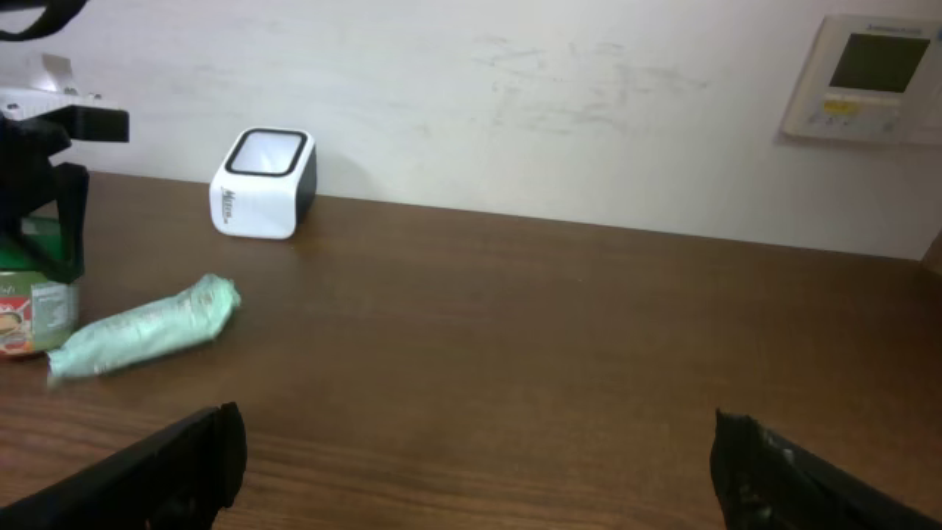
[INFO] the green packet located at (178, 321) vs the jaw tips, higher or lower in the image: higher
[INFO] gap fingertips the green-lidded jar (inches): 14.2
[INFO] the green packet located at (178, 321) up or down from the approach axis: down
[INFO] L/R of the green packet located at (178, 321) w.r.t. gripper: left
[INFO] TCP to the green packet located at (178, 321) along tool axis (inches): 8.4
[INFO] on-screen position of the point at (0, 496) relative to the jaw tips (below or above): below
